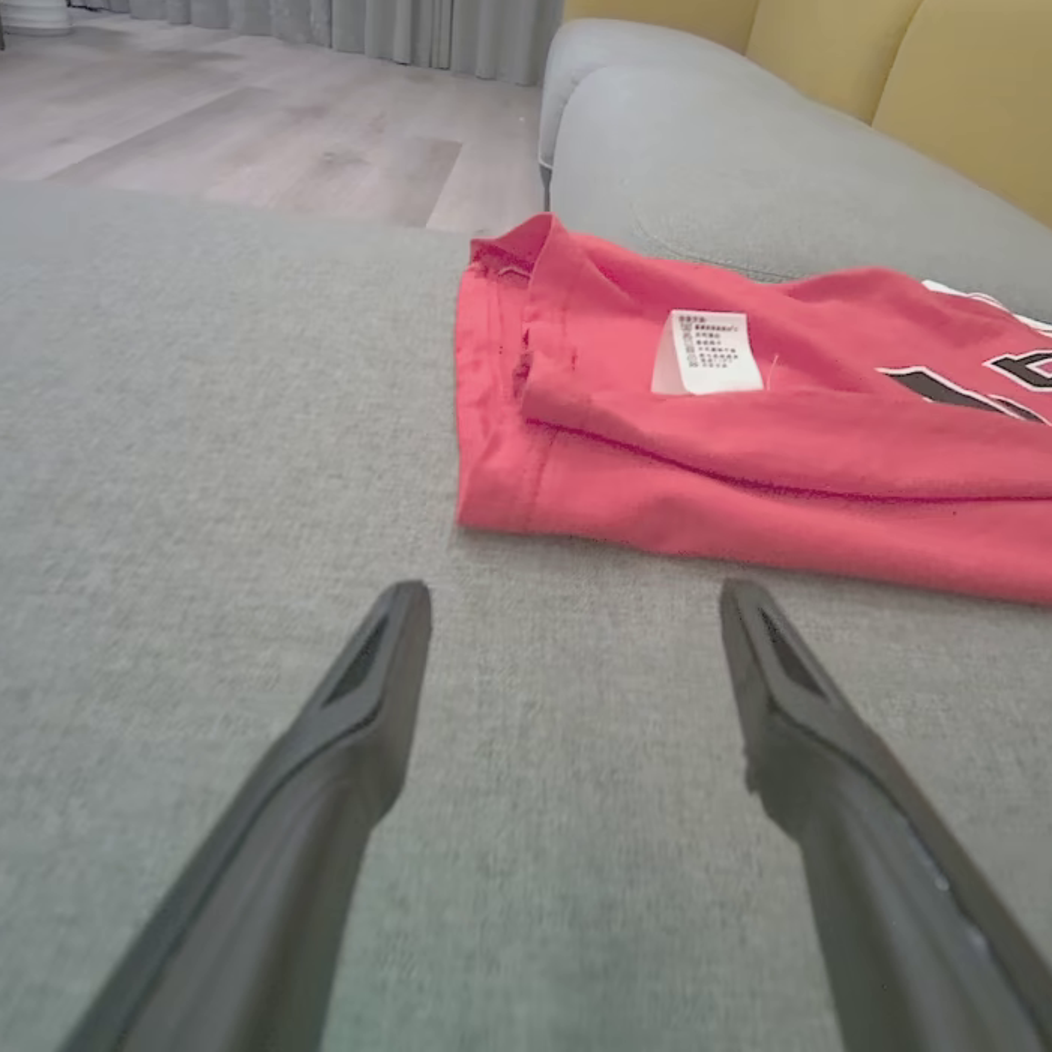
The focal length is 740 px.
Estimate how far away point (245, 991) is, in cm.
5.5
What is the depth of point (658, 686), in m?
0.165
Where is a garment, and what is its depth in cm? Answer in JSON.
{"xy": [973, 449], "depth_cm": 22.5}
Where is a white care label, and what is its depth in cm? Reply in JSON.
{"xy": [707, 363], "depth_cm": 23.3}
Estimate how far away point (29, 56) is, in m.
2.107
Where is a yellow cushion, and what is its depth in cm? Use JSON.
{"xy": [833, 14], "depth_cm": 169.4}
